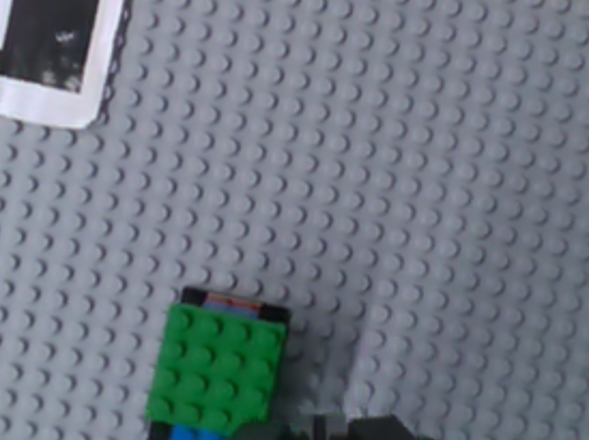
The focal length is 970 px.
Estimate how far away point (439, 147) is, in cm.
29.2
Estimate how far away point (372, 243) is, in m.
0.292
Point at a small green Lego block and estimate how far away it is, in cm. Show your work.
Pixel: (224, 348)
Edges: (157, 359), (274, 385)
Apparent span = √((274 - 157)² + (385 - 359)²) = 120 px
True span ≈ 3.3 cm
Depth = focal length × true span / apparent span = 970 × 3.3 / 120 = 26.7 cm
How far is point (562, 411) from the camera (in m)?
0.294
